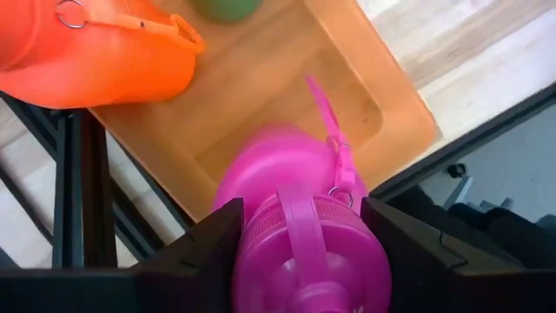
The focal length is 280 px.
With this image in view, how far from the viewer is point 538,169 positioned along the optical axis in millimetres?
1146

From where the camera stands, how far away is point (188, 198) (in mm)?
255

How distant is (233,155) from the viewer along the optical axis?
26.9 centimetres

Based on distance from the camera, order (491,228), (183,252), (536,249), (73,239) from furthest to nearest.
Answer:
(491,228)
(536,249)
(73,239)
(183,252)

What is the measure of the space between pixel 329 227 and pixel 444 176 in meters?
1.259

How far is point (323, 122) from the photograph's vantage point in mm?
265

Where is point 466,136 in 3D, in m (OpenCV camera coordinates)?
(0.183, -0.022, 0.274)

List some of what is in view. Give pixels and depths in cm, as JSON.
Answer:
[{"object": "orange tray", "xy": [260, 96], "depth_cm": 25.7}, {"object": "pink bottle", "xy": [299, 235], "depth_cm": 7.1}]

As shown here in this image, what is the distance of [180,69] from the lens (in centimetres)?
20.4

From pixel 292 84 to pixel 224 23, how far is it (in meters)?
0.078

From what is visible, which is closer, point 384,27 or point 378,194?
point 384,27

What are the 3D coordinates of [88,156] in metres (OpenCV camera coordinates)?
(-0.118, -0.001, 0.170)

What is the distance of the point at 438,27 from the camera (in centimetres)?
25.0

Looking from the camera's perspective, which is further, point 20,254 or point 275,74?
point 20,254

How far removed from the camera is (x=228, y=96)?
0.256m

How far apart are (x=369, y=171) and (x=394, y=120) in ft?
0.176

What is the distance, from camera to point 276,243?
0.073 meters

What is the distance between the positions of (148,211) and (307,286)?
0.816ft
